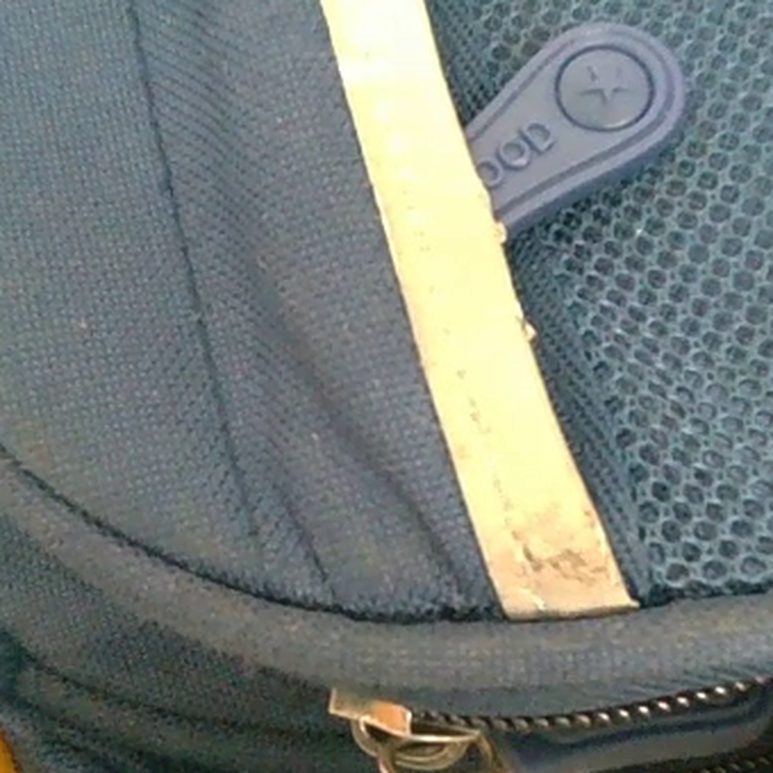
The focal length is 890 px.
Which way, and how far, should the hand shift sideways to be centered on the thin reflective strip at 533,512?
Right 0.011 meters
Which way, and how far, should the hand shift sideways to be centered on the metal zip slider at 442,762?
Right 0.005 meters
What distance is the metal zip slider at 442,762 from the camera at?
0.087 meters
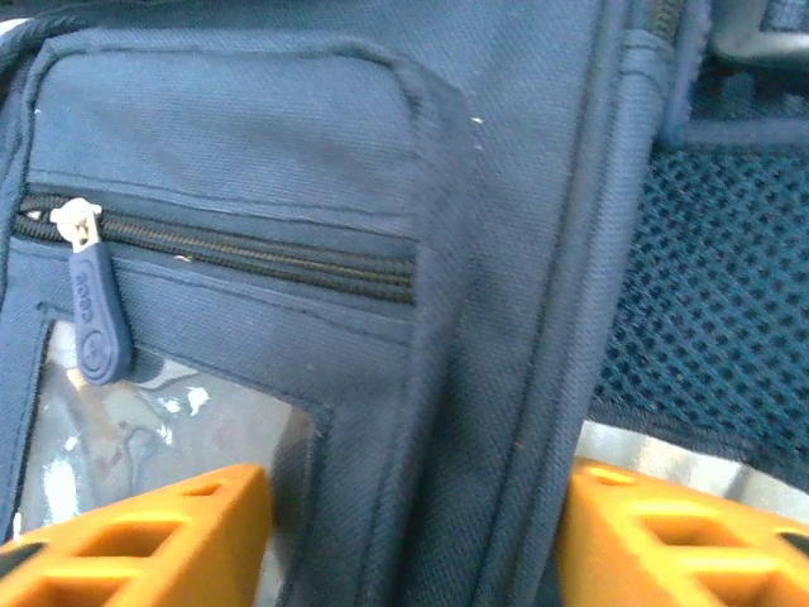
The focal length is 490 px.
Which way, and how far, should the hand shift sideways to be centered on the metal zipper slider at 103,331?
Left 0.066 meters
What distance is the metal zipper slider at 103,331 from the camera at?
0.108 meters
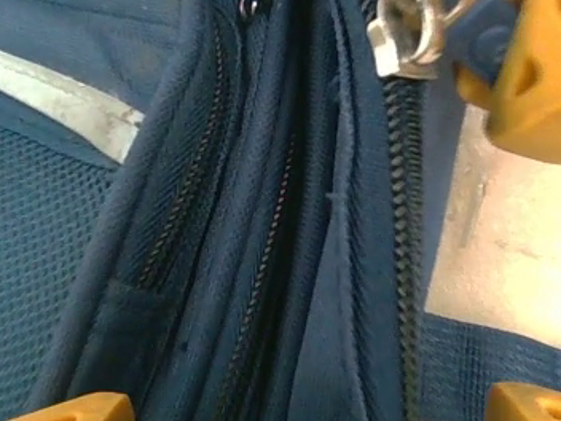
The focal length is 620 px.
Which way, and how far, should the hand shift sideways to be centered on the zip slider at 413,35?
Right 0.014 meters
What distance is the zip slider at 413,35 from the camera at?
0.080 meters
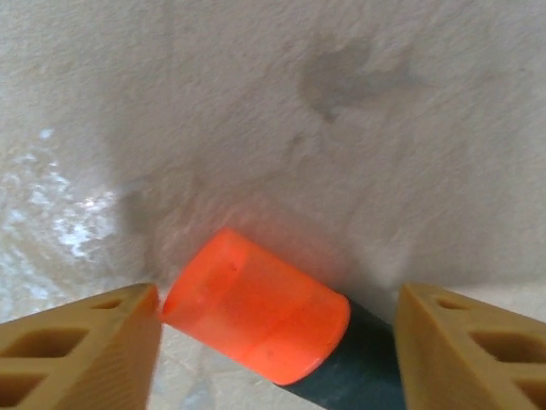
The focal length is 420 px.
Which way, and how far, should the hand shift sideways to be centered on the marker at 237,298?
Left 0.008 meters
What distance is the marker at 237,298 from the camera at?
0.083 meters
